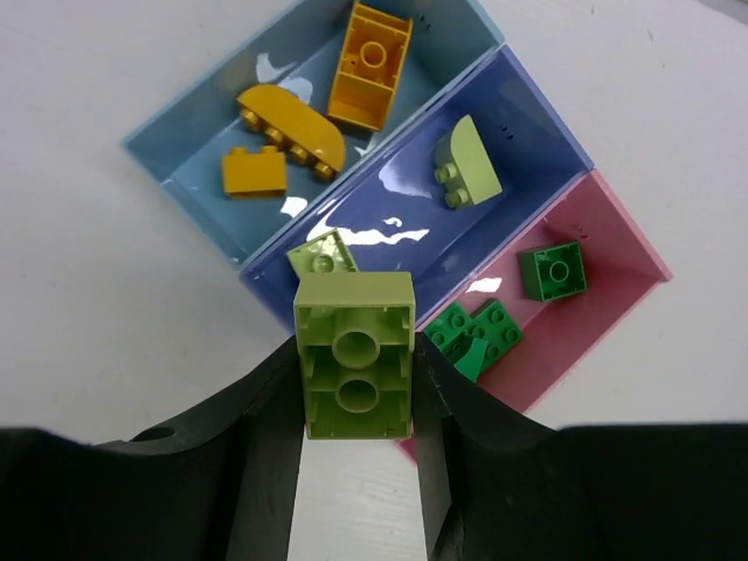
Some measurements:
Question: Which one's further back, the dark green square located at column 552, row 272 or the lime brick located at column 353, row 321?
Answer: The dark green square.

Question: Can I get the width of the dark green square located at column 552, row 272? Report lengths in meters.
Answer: Approximately 0.037 m.

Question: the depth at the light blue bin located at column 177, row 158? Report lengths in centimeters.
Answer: Approximately 25.0 cm.

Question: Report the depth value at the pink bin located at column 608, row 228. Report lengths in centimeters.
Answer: Approximately 25.0 cm.

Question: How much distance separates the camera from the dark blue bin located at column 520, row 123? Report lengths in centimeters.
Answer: Approximately 24.5 cm.

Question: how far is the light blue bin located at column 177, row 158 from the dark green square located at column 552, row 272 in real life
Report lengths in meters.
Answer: Approximately 0.233 m.

